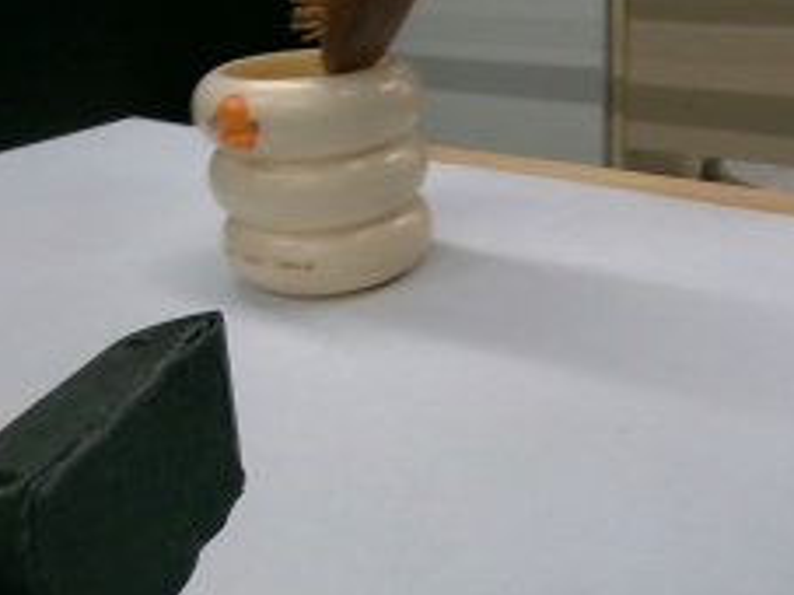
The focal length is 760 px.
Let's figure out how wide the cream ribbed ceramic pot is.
Somewhere near 3.7 inches.
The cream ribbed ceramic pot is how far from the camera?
12.7 inches, roughly.
